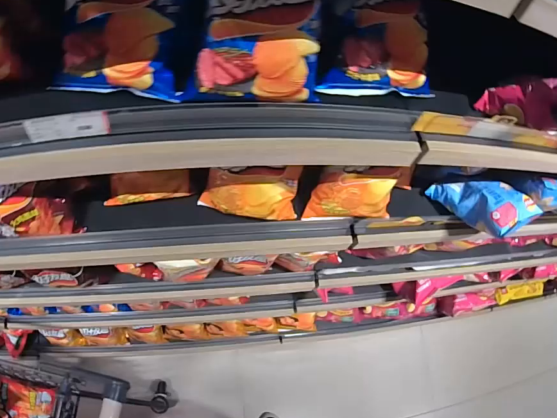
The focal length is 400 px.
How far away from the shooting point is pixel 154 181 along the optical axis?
2.074ft

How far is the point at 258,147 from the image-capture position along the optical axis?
0.45 meters

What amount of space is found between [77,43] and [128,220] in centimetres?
34.2

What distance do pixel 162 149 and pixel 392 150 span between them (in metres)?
0.28

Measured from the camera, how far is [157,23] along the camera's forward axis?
1.258 ft

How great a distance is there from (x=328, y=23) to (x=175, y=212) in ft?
1.31

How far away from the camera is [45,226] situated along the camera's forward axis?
557mm

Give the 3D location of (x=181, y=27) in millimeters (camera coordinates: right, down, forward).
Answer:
(-105, -207, 406)

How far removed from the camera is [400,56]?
1.533 feet

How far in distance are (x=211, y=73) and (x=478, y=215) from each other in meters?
0.56

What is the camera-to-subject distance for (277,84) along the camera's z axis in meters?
0.41

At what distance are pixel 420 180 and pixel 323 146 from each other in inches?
16.57

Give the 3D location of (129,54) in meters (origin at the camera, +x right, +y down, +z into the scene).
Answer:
(-0.158, -0.173, 0.391)

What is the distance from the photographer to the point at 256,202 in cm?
63.9

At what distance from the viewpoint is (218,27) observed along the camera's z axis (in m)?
0.37

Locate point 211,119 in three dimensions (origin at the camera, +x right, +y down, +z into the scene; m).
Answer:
(-0.075, -0.103, 0.440)

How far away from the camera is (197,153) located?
1.421 ft

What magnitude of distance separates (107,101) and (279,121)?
205mm
